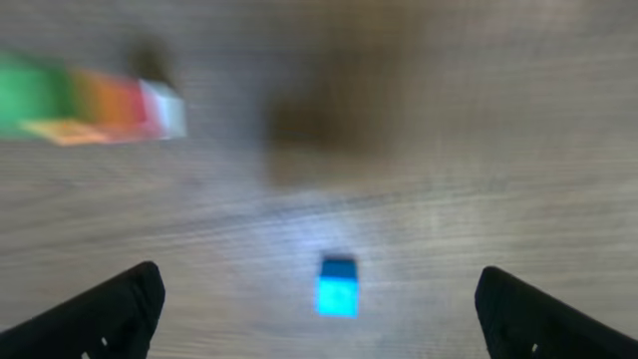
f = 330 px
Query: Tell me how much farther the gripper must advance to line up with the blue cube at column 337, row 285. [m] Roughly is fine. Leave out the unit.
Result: 0.08
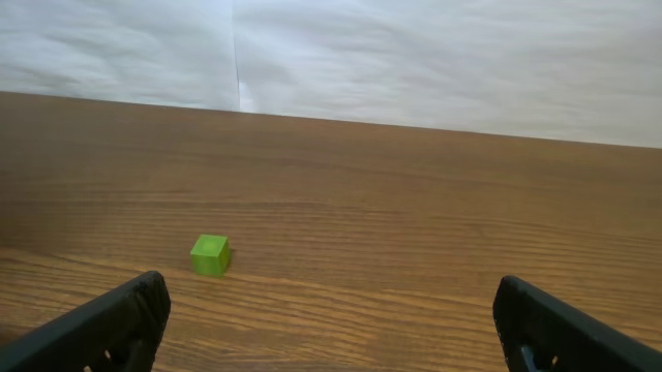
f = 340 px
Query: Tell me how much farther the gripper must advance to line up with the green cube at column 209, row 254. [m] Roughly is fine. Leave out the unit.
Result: 0.17
